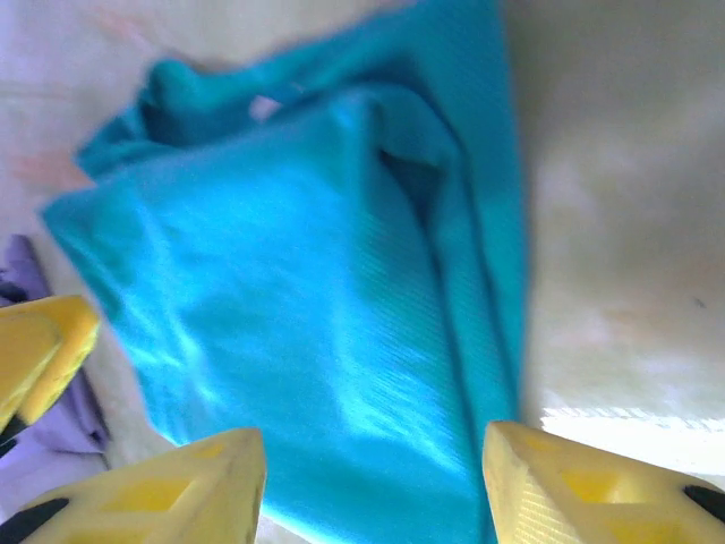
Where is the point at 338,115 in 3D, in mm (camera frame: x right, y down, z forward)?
(-7, -41, 115)

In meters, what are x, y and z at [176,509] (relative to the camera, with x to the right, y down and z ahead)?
(-0.027, 0.033, 0.061)

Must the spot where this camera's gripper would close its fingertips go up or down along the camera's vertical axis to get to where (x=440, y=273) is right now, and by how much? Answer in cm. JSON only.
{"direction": "up", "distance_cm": 3.6}

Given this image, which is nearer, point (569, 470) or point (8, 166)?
point (569, 470)

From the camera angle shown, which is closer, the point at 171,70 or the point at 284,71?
the point at 284,71

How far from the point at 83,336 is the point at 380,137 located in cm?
17.0

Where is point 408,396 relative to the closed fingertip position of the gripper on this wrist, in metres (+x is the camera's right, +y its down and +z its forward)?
(0.011, 0.000, 0.038)

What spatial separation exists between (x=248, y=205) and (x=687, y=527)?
130 millimetres

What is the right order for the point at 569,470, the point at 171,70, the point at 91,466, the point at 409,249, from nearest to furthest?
the point at 569,470 < the point at 409,249 < the point at 171,70 < the point at 91,466

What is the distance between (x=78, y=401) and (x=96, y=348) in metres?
0.078

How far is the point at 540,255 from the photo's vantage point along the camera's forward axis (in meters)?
0.121

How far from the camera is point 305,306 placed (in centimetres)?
15.1

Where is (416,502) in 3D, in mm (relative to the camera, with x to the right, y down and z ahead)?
(17, 79, 151)

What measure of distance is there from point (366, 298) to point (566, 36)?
8.2cm

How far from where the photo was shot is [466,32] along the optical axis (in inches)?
4.29

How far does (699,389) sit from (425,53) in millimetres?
107

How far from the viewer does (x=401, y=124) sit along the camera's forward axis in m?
0.115

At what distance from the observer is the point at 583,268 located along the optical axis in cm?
11.5

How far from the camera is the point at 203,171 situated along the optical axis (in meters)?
0.152

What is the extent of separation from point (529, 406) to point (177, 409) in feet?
0.645

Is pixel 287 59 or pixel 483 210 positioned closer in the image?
pixel 483 210

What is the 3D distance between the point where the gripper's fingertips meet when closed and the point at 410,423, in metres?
0.045

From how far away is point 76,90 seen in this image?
280mm

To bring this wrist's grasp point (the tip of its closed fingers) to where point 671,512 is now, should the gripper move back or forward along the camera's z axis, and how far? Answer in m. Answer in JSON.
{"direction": "back", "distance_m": 0.035}

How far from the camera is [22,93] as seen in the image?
343 mm

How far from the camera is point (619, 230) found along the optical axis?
0.353 ft

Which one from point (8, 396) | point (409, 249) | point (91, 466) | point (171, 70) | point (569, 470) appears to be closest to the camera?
point (569, 470)
